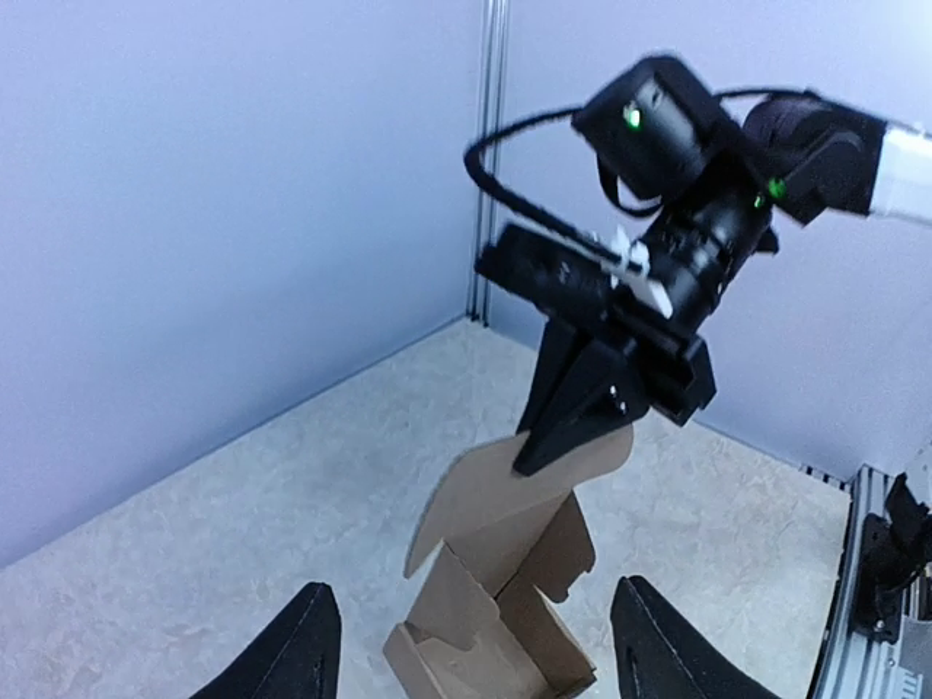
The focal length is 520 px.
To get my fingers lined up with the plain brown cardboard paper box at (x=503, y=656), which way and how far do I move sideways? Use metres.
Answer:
right by 0.029 m
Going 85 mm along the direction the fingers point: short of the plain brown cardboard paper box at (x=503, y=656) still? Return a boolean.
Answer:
true
